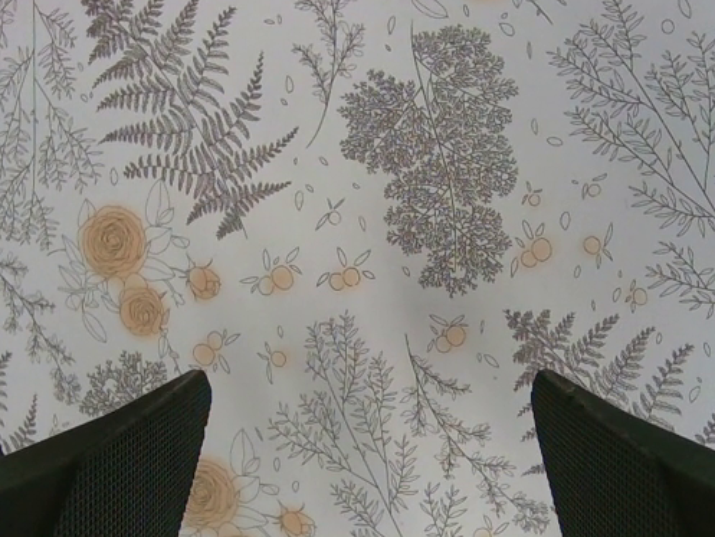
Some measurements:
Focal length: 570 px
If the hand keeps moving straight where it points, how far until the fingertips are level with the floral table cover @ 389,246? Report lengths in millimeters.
129
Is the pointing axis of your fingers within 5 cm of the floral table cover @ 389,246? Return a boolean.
false
